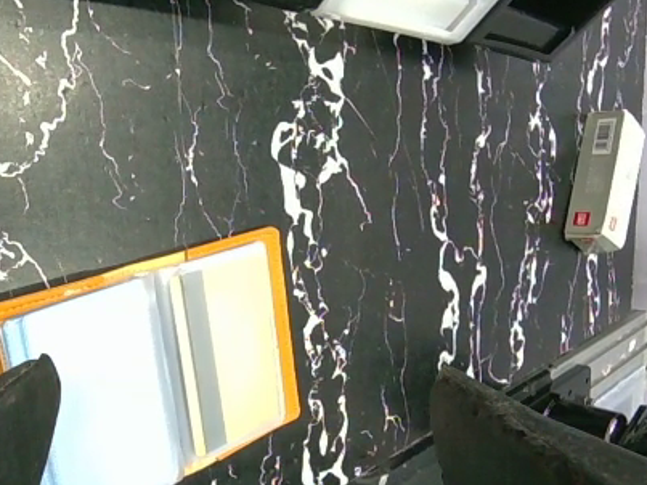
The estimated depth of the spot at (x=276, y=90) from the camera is 0.32 metres.
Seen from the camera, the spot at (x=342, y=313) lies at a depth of 0.36 metres.
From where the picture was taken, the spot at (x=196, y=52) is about 0.28 metres away.
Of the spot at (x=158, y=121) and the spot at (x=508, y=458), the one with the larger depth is the spot at (x=158, y=121).
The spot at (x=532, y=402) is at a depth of 0.56 metres.
